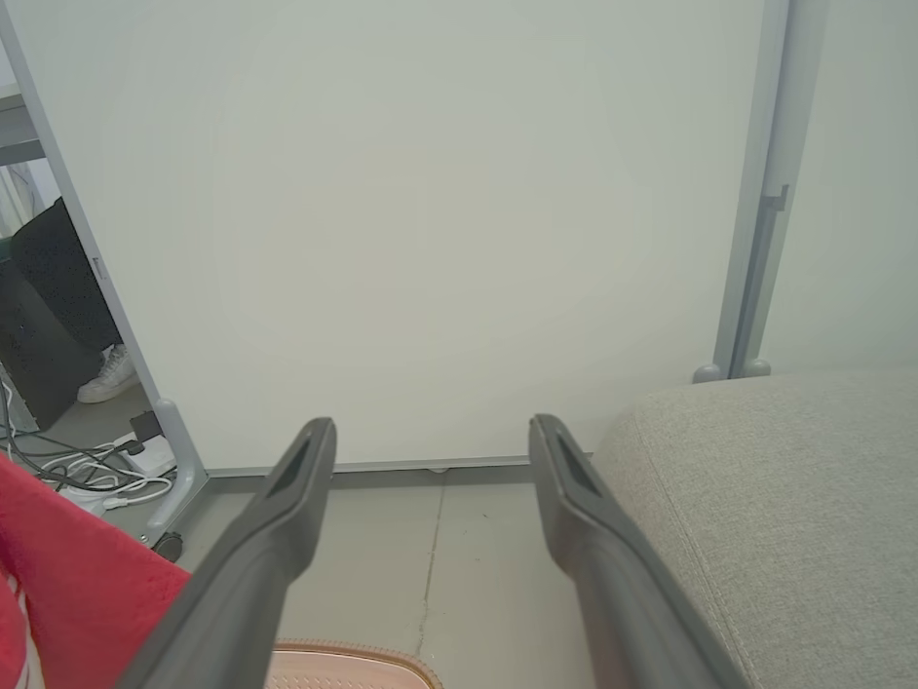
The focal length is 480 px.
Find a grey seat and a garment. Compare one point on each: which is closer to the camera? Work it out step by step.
Grey seat: at (836, 494), depth: about 32.3 cm
Garment: at (48, 253), depth: about 133.2 cm
Depths: 32.3 < 133.2
Closer: grey seat
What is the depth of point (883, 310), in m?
0.698
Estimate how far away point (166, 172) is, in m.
0.688
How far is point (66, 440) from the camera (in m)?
1.311
